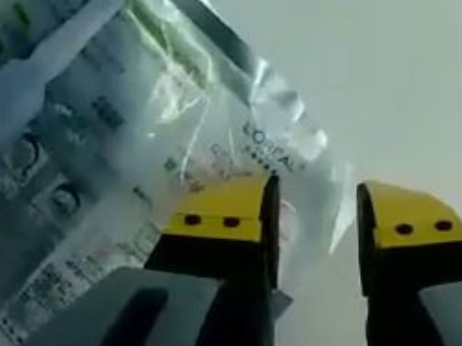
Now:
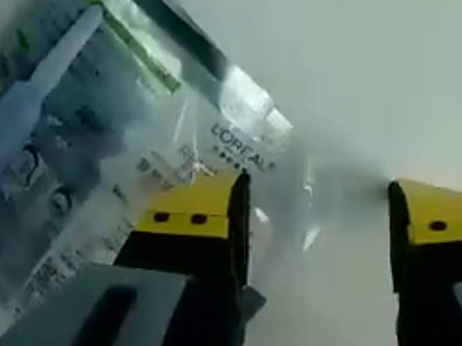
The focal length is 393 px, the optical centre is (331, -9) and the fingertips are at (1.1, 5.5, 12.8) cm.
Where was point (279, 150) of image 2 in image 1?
[311, 152]
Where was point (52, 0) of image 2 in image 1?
out of view
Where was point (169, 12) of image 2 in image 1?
[196, 2]
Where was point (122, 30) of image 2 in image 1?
[144, 17]
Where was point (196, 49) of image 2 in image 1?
[225, 43]
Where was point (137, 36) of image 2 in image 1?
[162, 24]
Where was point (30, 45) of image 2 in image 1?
[31, 21]
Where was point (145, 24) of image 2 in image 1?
[171, 13]
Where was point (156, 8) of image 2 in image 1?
out of view
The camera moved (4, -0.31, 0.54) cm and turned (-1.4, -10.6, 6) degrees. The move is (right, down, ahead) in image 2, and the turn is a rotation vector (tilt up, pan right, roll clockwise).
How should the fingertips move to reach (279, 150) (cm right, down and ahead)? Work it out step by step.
Match in image 1: (311, 152)
Lens distortion: noticeable, but triangulation still works here
With the camera's turn undone = (311, 152) rotated by (1.4, 10.6, -6) degrees = (400, 140)
Disparity in x = 400 − 279 = 121 px
Pixels from centre = 400 − 331 = 69 px
Depth = (focal length × move right − pixels from centre × move ahead) / disparity = (393 × 4 − 69 × 0.54) / 121 = (1572 − 37.26) / 121 = 1534.74 / 121 = 12.7 cm
Right of the camera ≈ -1.8 cm
Down from the camera ≈ 5.4 cm
From the fingertips = (right, down, depth) − fingertips = (-1.8, 5.4, 12.7) − (1.1, 5.5, 12.8) = (-2.9, -0.1, -0.1) cm
Is that point where the fingertips would close? maybe
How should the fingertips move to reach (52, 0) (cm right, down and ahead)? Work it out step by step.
Match in image 1: out of view, so can't triangulate
Depth ≈ 14.5 cm
Right of the camera ≈ -12.6 cm
Down from the camera ≈ 0.4 cm
From the fingertips = (right, down, depth) − fingertips = (-12.6, 0.4, 14.5) − (1.1, 5.5, 12.8) = (-13.7, -5.1, 1.7) cm
Is that point where the fingertips would close? no
